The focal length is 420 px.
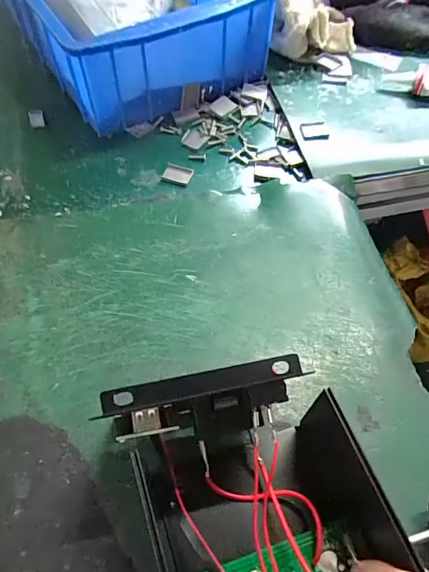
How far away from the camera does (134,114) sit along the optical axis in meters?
0.391

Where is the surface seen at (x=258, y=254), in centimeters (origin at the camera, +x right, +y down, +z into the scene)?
(3.4, -2.2, 32.2)

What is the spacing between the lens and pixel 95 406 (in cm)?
24.9

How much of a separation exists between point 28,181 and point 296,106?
256mm

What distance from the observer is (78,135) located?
1.290ft

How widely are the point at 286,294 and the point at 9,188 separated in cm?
24.1

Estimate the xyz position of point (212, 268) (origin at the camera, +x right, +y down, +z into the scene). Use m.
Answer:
(-0.002, -0.011, 0.314)

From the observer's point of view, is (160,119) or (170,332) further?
(160,119)

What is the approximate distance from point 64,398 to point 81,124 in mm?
263

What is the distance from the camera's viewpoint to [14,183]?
1.167 feet

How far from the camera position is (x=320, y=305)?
298 mm

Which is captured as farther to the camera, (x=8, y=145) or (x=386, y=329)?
(x=8, y=145)

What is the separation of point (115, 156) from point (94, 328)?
0.564 ft

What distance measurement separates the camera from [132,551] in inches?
8.08

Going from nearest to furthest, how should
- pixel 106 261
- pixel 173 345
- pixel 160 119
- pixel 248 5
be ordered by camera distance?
pixel 173 345
pixel 106 261
pixel 248 5
pixel 160 119

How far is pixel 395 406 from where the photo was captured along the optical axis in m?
0.255

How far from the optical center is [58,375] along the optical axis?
0.853 ft

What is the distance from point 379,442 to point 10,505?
0.215 meters

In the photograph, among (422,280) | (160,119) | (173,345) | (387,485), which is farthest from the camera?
(422,280)

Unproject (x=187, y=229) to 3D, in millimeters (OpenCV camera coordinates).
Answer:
(-21, -42, 334)

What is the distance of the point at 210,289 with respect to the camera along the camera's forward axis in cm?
30.4

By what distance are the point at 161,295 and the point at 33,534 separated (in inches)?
6.51

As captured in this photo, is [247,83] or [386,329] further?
[247,83]
